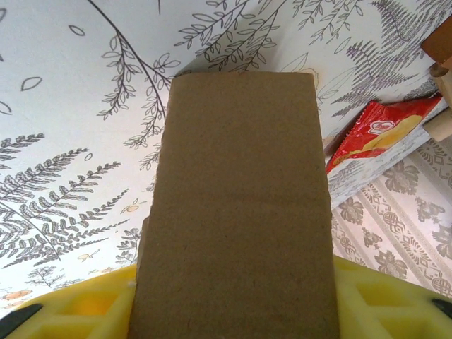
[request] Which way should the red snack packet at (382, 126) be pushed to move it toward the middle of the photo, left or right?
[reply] left
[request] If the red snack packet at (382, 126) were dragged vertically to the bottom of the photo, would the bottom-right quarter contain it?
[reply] yes
